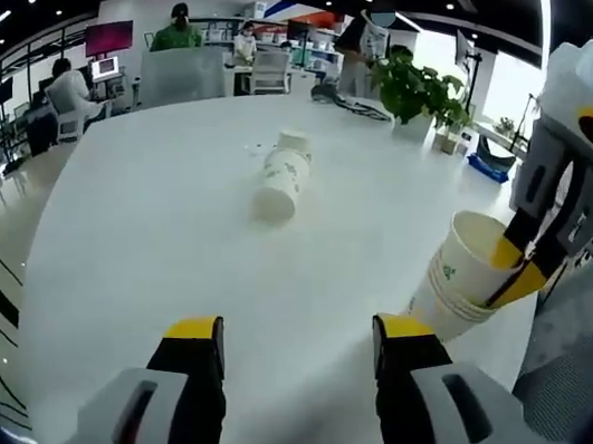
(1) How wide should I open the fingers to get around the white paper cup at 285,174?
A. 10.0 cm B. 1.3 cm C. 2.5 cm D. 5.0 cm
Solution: D. 5.0 cm
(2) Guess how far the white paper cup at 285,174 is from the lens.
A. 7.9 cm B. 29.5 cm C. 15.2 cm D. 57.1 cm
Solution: B. 29.5 cm
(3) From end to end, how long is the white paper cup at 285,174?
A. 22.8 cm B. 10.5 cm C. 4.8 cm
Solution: B. 10.5 cm
